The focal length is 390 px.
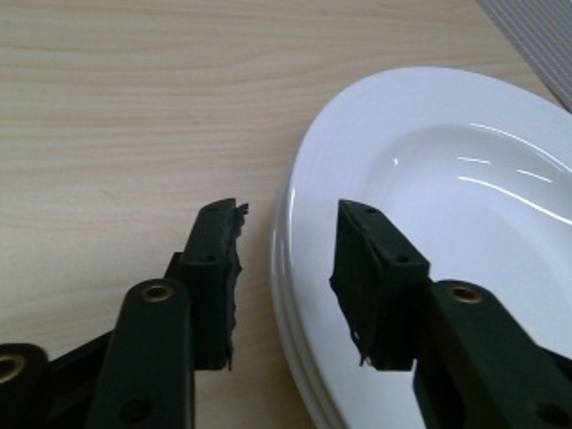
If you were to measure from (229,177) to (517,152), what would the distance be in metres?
0.149

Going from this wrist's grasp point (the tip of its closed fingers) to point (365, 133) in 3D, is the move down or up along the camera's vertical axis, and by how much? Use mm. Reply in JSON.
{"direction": "up", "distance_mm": 43}

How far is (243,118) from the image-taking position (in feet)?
0.720

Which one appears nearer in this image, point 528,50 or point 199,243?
point 199,243

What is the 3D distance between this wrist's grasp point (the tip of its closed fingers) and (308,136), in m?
0.060

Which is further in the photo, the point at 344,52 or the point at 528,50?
the point at 528,50

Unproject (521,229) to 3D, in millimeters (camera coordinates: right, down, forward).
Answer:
(122, 8, 211)

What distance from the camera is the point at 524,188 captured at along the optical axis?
0.702 ft

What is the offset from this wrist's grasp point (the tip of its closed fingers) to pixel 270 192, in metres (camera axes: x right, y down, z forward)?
(-0.009, -0.019, 0.087)

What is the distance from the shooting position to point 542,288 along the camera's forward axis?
0.647 ft

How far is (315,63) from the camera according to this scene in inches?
10.37

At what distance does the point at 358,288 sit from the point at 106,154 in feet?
0.479

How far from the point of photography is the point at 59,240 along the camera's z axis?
6.11 inches

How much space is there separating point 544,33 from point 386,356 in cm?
44.1

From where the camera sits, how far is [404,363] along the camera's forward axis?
79 millimetres

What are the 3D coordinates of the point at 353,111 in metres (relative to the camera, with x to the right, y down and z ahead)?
(0.029, -0.045, 0.174)

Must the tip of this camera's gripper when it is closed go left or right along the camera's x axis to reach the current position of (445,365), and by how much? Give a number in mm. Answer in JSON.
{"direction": "right", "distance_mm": 26}

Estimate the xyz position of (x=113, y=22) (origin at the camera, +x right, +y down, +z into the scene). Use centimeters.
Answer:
(-10.3, -11.5, 22.4)

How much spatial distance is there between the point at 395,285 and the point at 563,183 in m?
0.182

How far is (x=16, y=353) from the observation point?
57 mm

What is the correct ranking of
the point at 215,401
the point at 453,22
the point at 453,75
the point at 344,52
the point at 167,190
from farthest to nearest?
the point at 453,22, the point at 344,52, the point at 453,75, the point at 167,190, the point at 215,401

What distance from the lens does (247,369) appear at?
6.11 inches

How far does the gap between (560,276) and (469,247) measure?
0.051 metres

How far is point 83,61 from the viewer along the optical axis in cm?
20.3

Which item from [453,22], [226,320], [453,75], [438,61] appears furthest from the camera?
[453,22]

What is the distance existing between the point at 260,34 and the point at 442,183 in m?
0.153
